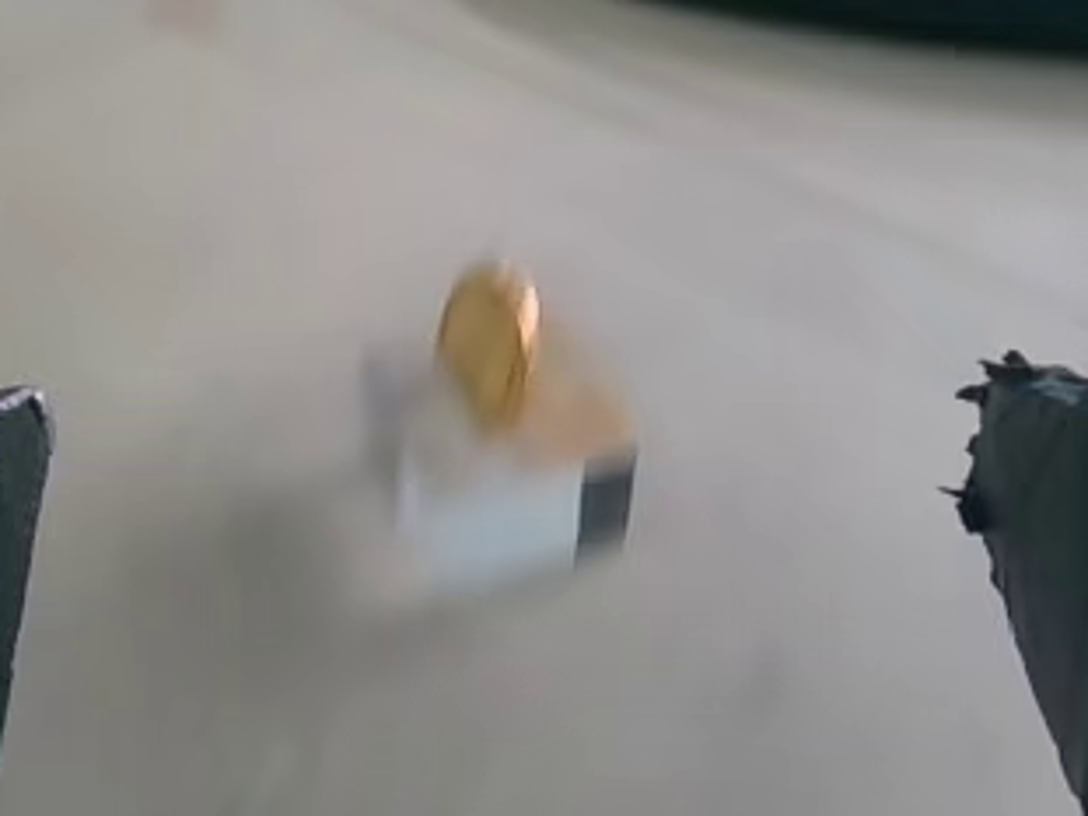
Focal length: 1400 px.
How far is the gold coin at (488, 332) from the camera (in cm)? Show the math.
Physical span ≈ 2.3 cm
Edges: (488, 267), (488, 425)
Span in pixels = 425 - 267 = 158 px
Distance = focal length × physical span / span in pixels = 1400 × 2.3 / 158 = 20.4 cm
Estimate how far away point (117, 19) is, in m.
0.336
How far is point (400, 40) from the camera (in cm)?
32.8
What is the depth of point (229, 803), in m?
0.158
